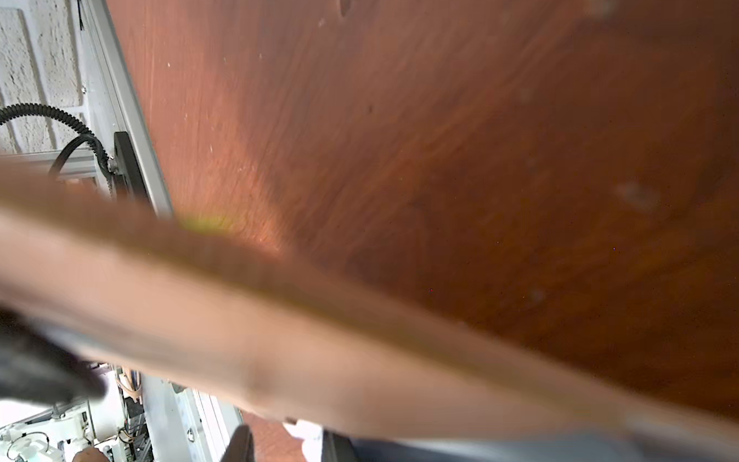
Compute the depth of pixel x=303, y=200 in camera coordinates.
I'd estimate 10.1 cm.
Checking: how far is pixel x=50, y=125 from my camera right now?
Around 45.7 cm.
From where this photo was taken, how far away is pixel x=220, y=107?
13.0 cm, roughly.
